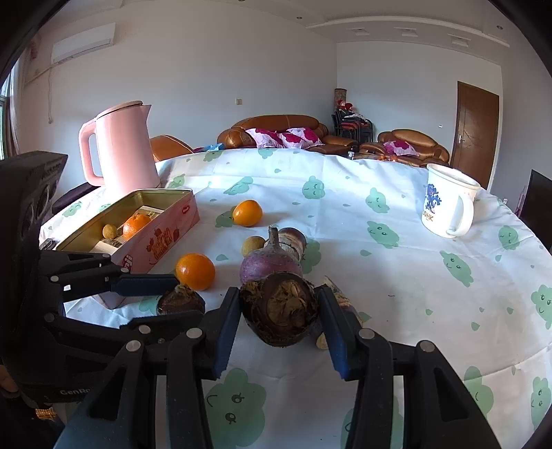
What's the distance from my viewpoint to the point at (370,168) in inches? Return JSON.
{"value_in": 14.9}
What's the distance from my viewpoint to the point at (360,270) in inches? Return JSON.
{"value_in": 8.2}
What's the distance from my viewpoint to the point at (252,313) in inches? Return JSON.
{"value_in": 4.2}
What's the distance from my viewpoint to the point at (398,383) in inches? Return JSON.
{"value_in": 4.4}
